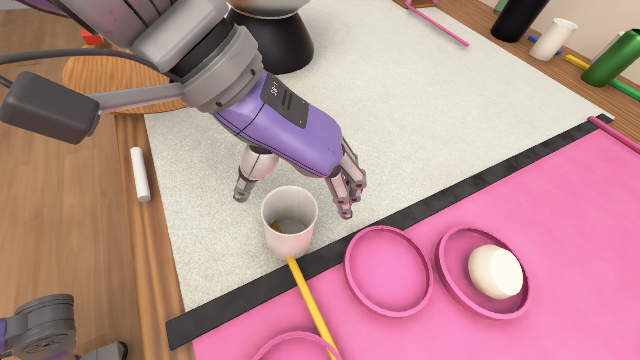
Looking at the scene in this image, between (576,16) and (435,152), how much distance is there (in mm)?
1053

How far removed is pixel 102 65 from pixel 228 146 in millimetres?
347

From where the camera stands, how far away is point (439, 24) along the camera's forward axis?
2.681ft

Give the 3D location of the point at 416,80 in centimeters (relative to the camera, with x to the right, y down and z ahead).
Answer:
(24.5, -25.2, 63.2)

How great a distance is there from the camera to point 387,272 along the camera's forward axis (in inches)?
13.10

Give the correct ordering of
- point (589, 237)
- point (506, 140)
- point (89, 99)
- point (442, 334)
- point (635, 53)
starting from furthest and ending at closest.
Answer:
point (635, 53), point (506, 140), point (589, 237), point (442, 334), point (89, 99)

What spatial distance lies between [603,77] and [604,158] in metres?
0.371

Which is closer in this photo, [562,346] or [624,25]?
[562,346]

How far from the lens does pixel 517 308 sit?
1.058ft

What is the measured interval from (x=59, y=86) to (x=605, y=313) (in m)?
0.592

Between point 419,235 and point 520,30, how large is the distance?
2.936 feet

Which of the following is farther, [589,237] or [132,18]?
[589,237]

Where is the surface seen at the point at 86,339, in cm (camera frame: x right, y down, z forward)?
(-77.3, 52.8, 82.5)

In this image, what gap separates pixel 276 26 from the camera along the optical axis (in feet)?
1.754

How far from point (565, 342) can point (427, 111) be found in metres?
0.440

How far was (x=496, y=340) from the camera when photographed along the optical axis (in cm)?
30.4

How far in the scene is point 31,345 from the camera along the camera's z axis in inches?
17.62

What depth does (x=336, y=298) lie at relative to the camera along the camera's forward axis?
31.0 centimetres

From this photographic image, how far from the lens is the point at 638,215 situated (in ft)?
1.479

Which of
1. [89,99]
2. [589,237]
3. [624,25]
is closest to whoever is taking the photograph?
[89,99]

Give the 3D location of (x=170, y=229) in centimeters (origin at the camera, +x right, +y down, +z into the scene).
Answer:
(-20.2, 6.7, 33.7)

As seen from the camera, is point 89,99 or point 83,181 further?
point 83,181

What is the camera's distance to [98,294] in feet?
2.962
